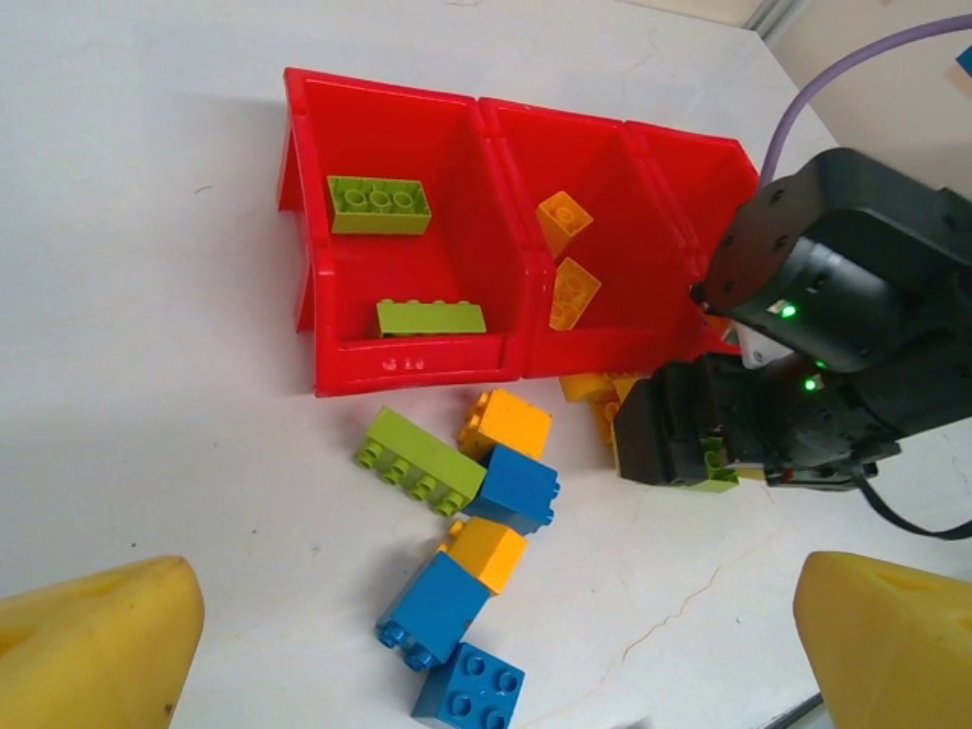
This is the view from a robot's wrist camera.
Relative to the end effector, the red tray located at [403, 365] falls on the left.
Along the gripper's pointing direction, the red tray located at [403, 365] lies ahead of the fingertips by 211 millimetres.
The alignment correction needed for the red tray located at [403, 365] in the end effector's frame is 47 millimetres left and 64 millimetres down.
